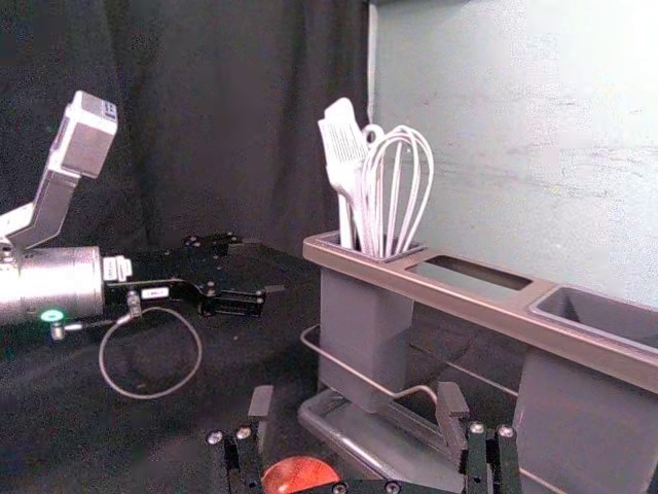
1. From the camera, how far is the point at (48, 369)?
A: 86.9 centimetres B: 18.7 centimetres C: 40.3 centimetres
C
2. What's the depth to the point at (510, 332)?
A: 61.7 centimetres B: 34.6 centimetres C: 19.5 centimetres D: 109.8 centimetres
C
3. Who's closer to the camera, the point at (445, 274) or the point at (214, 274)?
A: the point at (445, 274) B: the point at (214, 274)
B
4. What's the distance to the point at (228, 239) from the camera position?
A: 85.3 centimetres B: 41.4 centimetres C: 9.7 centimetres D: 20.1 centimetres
B
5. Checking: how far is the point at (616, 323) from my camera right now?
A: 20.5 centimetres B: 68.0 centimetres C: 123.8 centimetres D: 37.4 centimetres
A
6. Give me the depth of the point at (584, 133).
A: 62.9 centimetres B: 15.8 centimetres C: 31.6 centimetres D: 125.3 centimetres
A
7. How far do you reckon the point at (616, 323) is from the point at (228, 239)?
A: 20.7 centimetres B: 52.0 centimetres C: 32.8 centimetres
C
